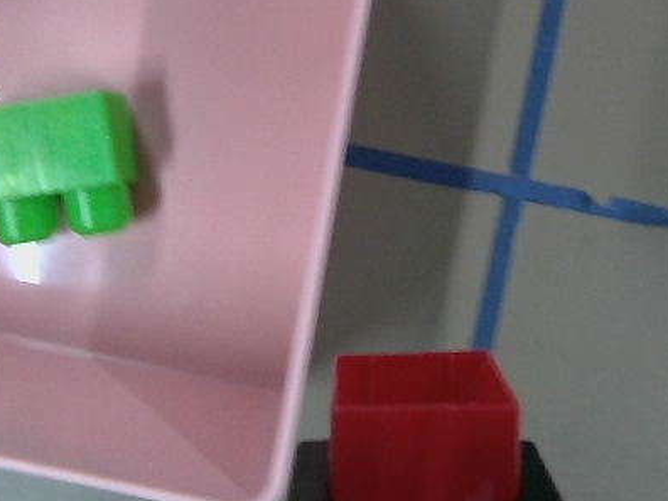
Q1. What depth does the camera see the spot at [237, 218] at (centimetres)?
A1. 34.8 centimetres

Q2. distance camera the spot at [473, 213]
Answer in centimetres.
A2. 34.4 centimetres

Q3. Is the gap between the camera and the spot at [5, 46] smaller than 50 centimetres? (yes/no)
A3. Yes

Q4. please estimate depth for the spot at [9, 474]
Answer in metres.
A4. 0.373 metres

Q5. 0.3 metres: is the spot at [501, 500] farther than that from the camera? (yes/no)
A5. No

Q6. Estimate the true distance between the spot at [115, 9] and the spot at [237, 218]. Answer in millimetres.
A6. 106 millimetres

